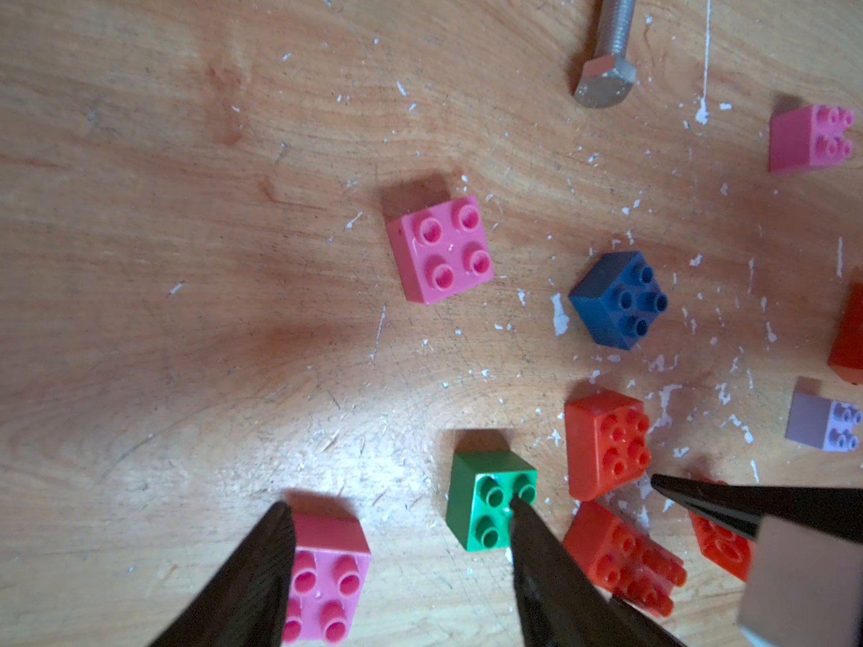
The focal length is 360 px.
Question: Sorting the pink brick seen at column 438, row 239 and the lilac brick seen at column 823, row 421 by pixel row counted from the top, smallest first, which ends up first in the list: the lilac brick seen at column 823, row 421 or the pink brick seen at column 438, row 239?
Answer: the pink brick

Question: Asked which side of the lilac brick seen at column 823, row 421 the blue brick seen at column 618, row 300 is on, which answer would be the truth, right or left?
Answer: left

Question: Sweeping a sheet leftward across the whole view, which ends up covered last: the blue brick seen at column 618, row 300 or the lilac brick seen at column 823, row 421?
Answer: the blue brick

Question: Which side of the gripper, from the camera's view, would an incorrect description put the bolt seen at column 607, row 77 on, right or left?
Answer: left

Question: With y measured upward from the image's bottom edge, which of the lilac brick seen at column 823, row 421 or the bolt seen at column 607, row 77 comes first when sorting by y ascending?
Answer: the lilac brick

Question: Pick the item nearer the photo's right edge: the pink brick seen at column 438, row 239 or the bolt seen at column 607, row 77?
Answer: the bolt

